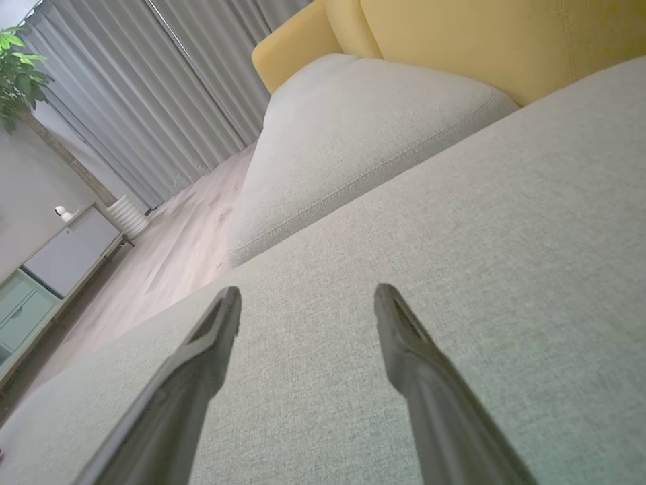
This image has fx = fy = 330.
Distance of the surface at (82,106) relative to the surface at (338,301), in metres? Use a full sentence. The actual distance between the surface at (338,301) and the surface at (82,106) is close to 4.208 m.
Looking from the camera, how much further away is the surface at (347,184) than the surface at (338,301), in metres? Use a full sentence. The difference in camera distance, the surface at (347,184) minus the surface at (338,301), is 0.303 m.
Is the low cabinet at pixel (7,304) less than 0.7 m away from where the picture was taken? no
